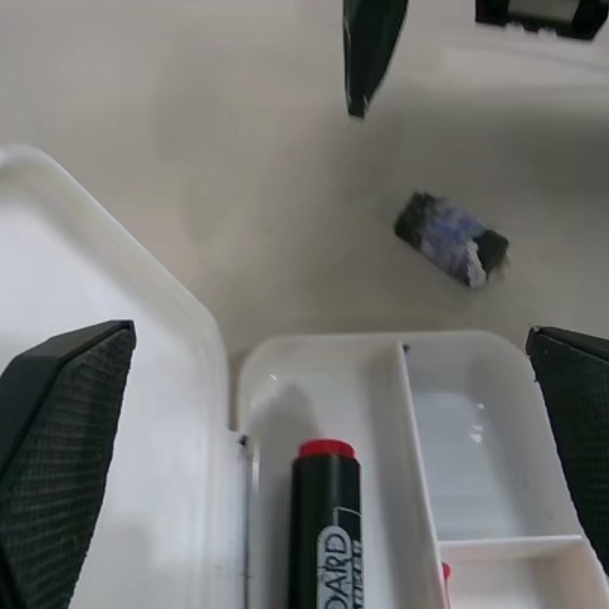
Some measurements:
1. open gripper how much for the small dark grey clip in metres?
0.022 meters, roughly.
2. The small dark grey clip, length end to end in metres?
Approximately 0.040 meters.
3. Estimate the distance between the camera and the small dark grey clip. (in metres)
Approximately 0.207 meters.
